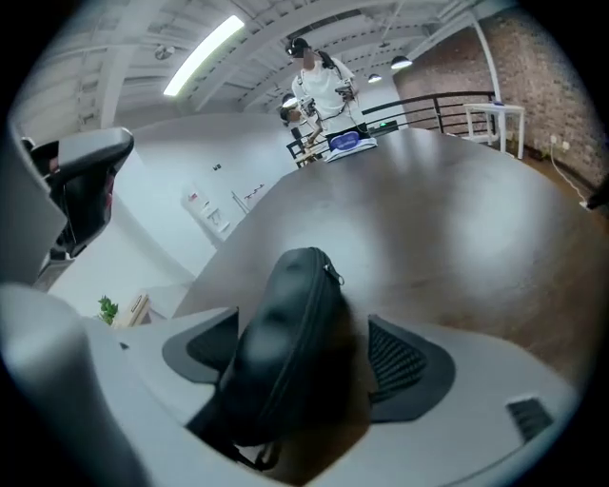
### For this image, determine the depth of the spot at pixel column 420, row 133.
About 39.6 cm

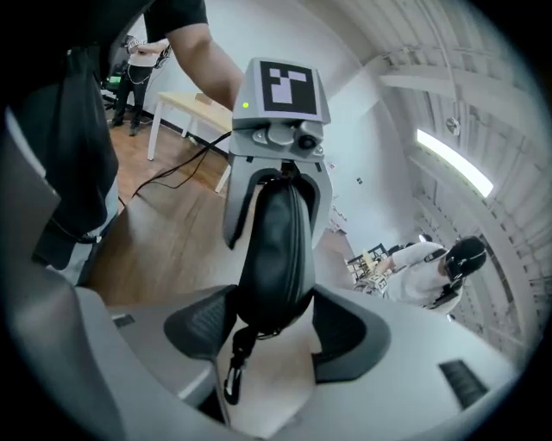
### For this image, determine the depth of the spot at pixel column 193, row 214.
About 37.4 cm

